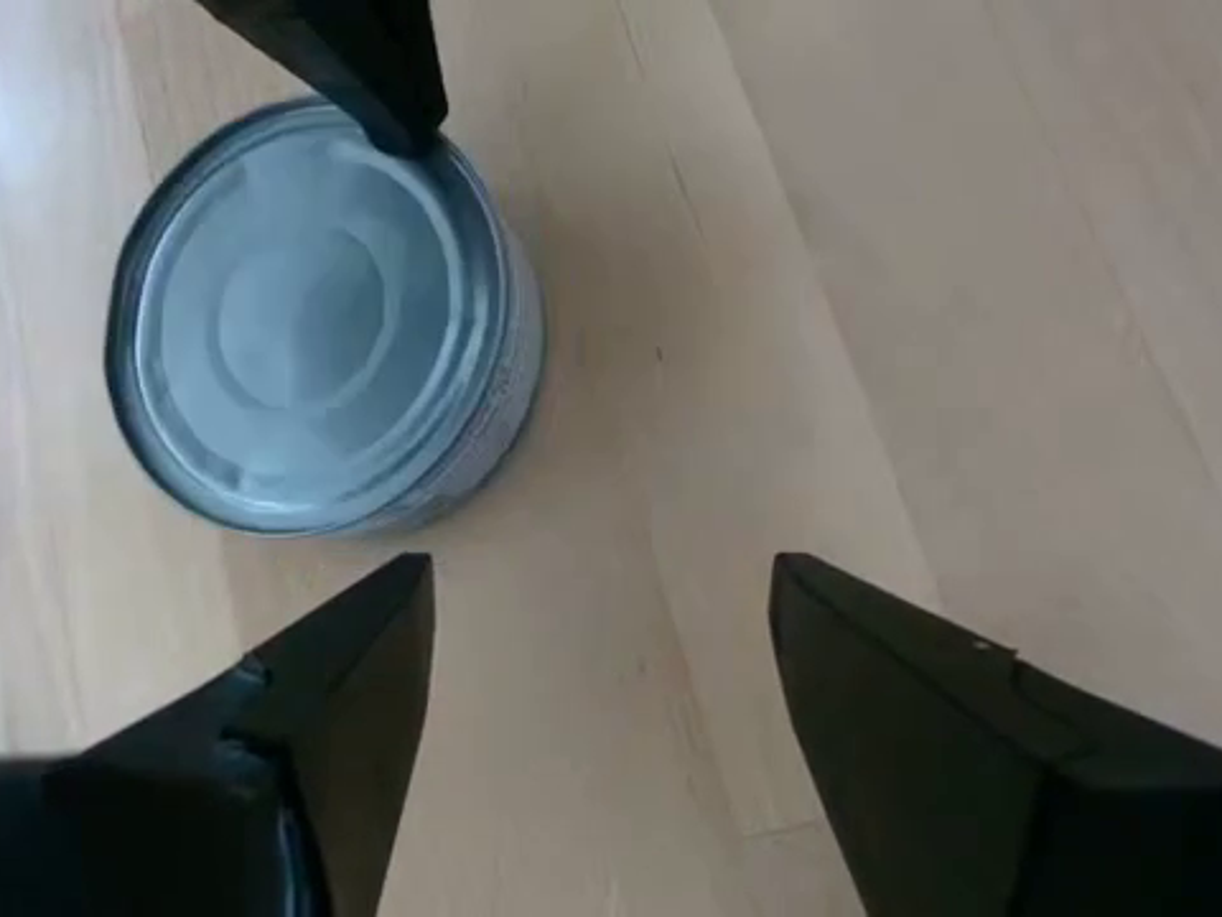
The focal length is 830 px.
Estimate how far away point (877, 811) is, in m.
0.085
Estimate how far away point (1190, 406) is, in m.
0.143
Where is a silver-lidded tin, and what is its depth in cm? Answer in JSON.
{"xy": [327, 322], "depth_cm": 17.3}
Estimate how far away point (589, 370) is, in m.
0.172
